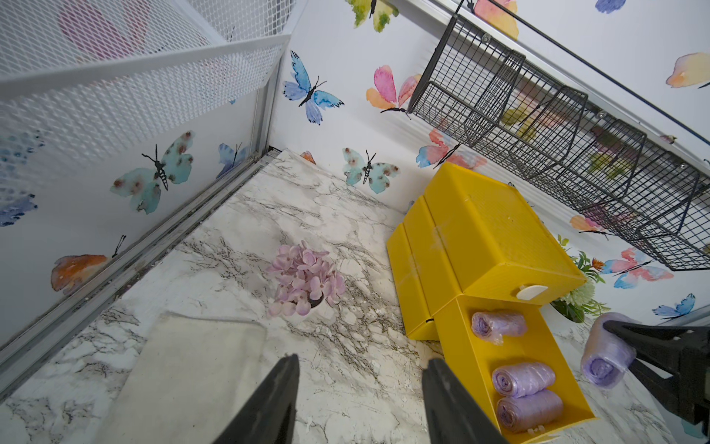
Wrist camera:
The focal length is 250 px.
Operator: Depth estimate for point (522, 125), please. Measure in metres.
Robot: Approx. 0.480 metres
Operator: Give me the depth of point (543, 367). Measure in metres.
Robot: Approx. 0.373 metres
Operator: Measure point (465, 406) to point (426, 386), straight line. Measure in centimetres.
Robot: Approx. 1.7 centimetres
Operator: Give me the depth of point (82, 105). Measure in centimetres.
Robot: Approx. 9.7 centimetres
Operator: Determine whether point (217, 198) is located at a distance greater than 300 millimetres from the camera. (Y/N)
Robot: Y
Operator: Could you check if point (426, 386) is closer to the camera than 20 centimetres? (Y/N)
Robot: Y
